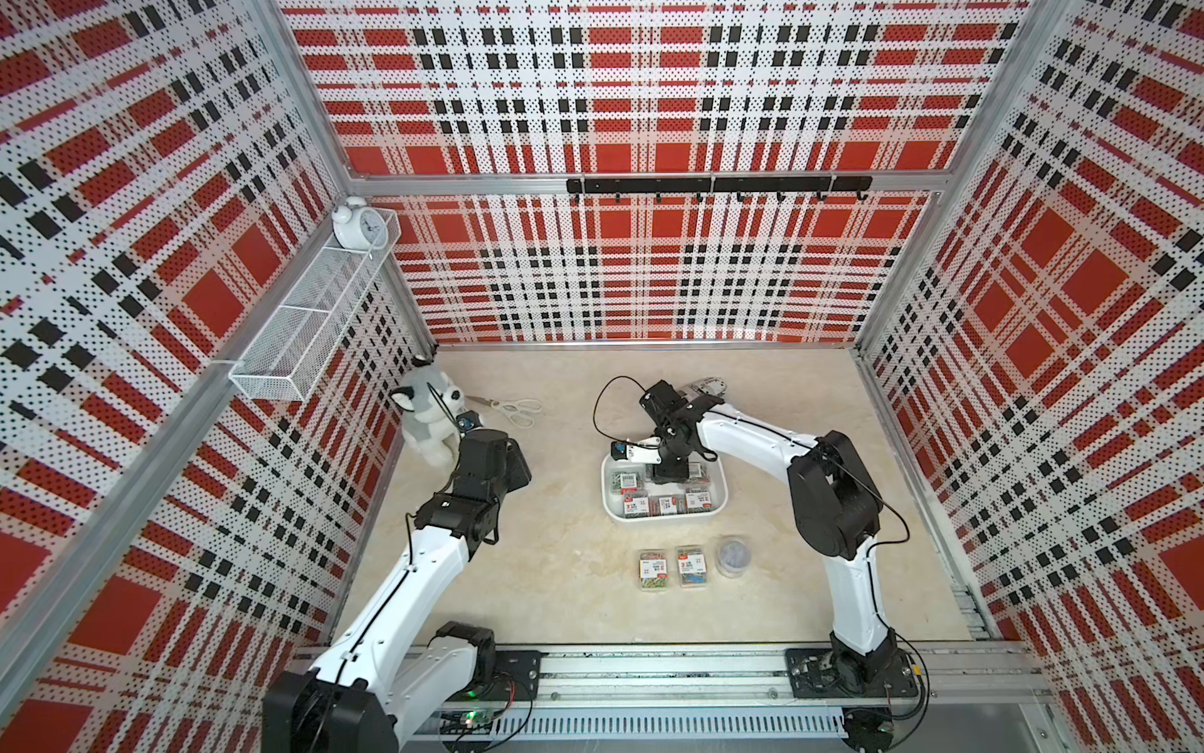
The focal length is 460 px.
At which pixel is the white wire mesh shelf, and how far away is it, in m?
(286, 360), 0.696 m
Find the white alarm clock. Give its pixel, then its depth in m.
(354, 225), 0.810 m
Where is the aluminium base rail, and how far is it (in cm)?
(607, 672), 76.1 cm
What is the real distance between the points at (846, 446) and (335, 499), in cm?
90.2
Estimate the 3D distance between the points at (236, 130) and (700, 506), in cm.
97.3
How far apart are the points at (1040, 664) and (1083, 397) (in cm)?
44.8
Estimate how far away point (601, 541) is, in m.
0.899
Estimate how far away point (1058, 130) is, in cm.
71.5
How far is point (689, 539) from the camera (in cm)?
90.4
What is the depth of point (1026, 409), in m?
0.773
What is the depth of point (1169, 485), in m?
0.569
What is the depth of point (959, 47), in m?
0.762
